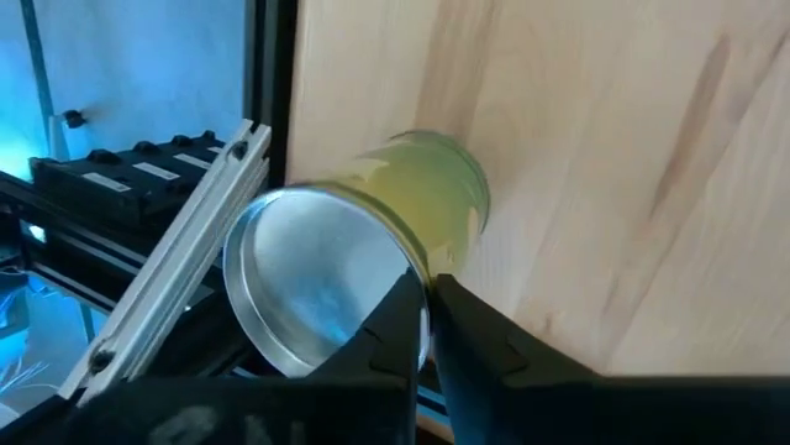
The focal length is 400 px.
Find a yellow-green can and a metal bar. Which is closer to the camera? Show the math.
Yellow-green can: pixel (432, 204), depth ≈ 12.6 cm
Metal bar: pixel (185, 266), depth ≈ 19.4 cm
Compare the depths: 12.6 < 19.4
Closer to the camera: yellow-green can
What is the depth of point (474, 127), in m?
0.177
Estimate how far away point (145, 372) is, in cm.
19.2
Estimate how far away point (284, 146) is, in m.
0.223
